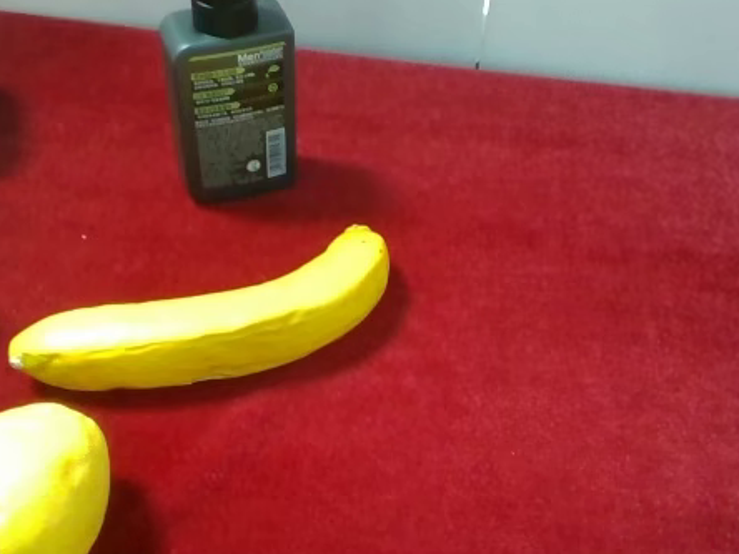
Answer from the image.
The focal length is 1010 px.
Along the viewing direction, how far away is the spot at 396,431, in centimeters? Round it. ~46 cm
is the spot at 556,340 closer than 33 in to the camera yes
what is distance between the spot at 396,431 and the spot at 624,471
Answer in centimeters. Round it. ~10 cm
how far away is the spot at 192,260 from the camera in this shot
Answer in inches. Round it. ~21 in
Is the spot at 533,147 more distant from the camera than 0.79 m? no
